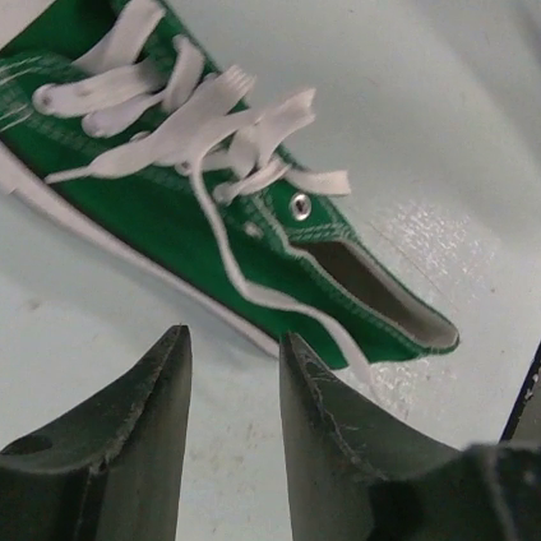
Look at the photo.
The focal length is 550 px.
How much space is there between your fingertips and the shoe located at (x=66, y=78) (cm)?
~10.1 centimetres.
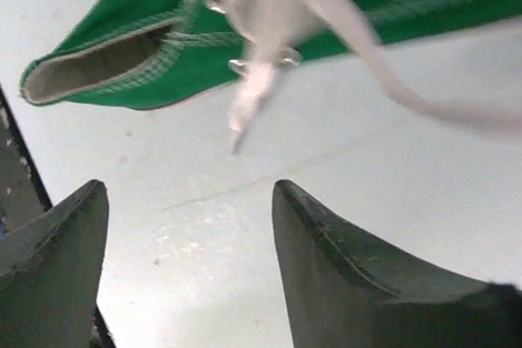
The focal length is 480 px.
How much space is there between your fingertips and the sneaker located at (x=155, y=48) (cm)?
~6.5 centimetres.
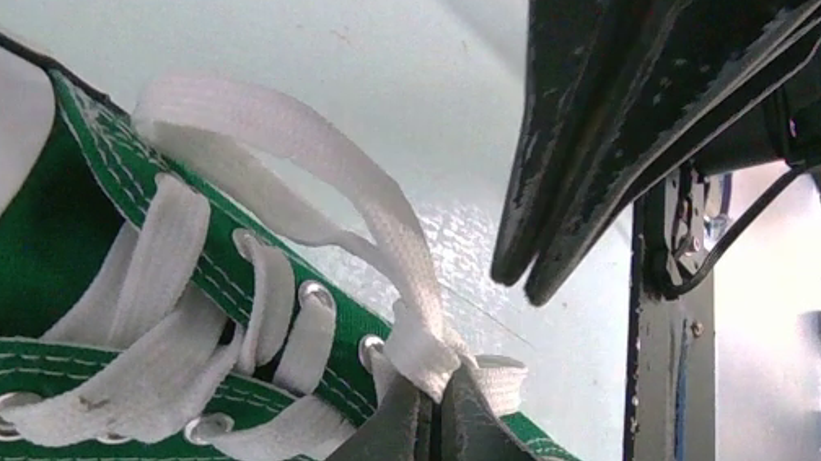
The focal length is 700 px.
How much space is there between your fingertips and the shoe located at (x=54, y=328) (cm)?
~7.3 centimetres.
